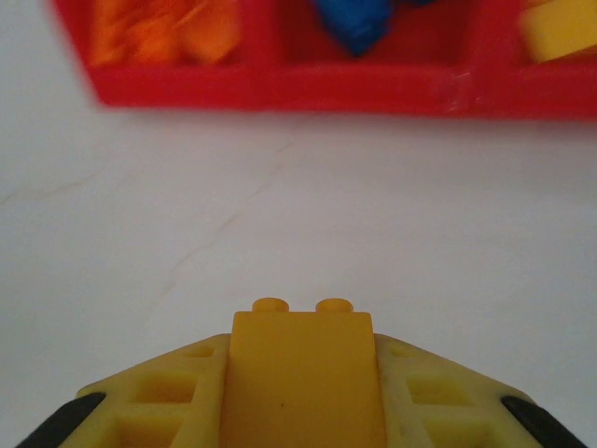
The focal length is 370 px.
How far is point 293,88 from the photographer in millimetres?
213

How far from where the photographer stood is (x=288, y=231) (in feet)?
0.791

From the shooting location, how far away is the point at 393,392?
67 mm

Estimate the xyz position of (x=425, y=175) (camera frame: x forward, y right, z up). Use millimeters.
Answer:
(230, 81, 31)

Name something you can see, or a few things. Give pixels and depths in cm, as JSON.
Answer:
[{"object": "tray", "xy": [187, 90], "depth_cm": 22.8}, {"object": "yellow brick", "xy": [303, 368], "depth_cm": 7.8}]

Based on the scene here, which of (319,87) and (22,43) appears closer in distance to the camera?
(319,87)

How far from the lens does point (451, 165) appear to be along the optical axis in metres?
0.228

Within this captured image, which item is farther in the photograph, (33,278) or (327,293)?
(33,278)

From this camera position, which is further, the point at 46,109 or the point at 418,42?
the point at 46,109

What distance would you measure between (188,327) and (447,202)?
185 mm

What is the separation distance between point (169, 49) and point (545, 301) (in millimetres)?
274

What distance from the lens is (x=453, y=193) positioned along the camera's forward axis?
0.225 meters

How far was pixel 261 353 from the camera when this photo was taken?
79mm

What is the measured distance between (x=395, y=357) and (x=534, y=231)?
18.2cm

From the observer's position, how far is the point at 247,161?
25.4 cm

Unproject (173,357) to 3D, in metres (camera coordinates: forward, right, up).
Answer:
(0.077, -0.026, -0.028)

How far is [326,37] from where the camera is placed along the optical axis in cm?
25.0

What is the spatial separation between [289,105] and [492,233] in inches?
5.68
